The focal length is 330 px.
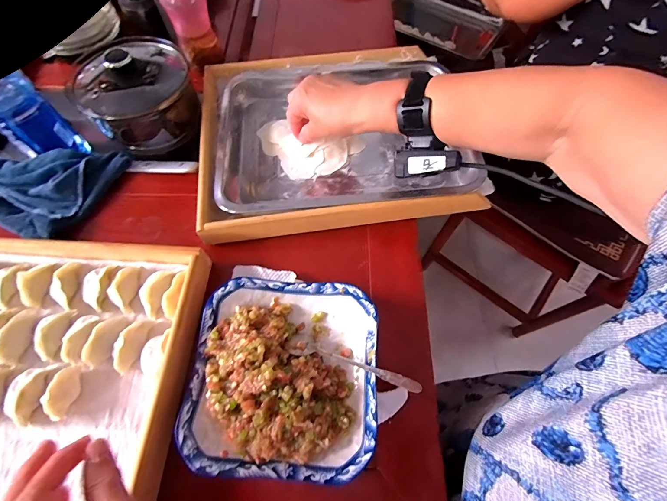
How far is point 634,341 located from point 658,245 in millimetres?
65

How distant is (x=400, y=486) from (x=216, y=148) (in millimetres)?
441

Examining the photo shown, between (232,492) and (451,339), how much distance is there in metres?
1.039

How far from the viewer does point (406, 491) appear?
1.029ft

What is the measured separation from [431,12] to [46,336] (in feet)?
4.283

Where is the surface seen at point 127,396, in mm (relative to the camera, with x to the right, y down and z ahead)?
(-217, 153, 345)

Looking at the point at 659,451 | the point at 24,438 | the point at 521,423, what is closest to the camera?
the point at 659,451

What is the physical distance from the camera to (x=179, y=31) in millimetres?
533

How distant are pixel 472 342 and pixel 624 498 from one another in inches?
42.53

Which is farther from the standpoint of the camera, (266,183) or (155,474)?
(266,183)

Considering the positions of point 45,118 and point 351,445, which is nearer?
point 351,445

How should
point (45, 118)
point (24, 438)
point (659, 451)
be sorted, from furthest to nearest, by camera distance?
point (45, 118) → point (24, 438) → point (659, 451)

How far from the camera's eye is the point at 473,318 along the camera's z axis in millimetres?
1123

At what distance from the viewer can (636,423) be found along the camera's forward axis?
169mm

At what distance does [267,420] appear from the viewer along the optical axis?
295 mm

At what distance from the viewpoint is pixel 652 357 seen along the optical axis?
178 millimetres

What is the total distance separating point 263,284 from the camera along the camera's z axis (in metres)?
0.367

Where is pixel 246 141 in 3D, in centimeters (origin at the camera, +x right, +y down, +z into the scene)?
(-12.9, -16.2, 48.6)

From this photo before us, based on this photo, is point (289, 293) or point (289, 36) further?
point (289, 36)

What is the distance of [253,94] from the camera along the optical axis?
0.525m

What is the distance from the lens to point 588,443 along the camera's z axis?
0.189 m

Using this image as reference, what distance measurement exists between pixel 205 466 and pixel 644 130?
43.0 cm

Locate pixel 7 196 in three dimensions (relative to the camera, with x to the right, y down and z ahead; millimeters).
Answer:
(-429, -71, 432)
